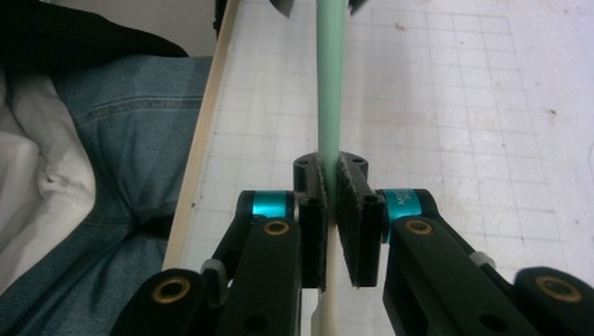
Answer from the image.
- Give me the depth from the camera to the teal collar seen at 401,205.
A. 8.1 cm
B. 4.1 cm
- A
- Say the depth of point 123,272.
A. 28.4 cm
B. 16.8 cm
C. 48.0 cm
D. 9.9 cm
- A
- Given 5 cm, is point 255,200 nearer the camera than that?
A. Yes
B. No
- B
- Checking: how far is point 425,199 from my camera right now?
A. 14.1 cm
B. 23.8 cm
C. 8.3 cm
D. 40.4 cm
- C
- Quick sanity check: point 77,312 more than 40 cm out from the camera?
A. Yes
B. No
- B
